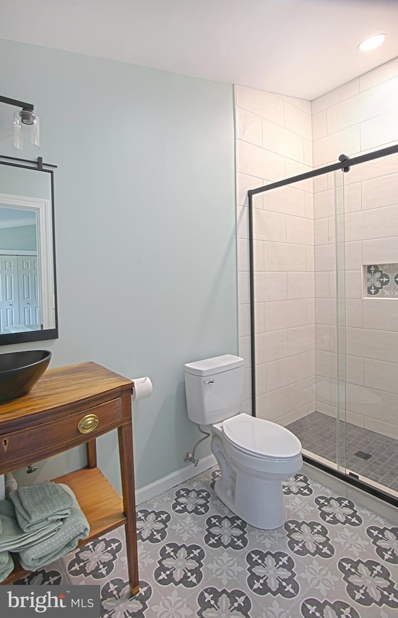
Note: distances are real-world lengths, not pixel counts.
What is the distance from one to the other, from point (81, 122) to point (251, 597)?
2.22m

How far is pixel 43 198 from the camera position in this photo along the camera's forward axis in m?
1.46

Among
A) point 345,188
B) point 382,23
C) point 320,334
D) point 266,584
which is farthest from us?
point 320,334

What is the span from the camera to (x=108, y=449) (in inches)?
66.7

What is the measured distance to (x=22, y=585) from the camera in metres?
1.32

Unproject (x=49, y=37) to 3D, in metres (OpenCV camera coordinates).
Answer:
(-0.67, -1.21, 1.42)

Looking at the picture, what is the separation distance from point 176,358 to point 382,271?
1.57 meters

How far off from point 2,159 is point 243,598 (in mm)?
2054

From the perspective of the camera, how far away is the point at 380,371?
2242 millimetres

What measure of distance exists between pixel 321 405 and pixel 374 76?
7.87ft

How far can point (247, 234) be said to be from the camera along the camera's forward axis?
2279 millimetres

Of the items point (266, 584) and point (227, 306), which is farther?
point (227, 306)

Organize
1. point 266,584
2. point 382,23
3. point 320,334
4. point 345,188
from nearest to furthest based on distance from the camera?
point 266,584
point 382,23
point 345,188
point 320,334

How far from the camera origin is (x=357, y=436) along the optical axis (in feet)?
7.23

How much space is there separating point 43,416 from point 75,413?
0.11m

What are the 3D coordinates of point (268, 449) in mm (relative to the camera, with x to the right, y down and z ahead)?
(342, 684, 1562)

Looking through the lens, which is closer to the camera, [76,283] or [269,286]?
[76,283]

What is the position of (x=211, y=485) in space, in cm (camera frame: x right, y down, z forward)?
(8, 110, 199)

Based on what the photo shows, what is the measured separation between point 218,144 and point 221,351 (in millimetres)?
1367

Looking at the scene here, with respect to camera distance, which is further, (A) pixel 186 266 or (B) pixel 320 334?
(B) pixel 320 334

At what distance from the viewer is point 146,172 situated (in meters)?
1.78

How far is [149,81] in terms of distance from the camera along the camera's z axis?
1773 millimetres

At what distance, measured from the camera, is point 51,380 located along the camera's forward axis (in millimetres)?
1323
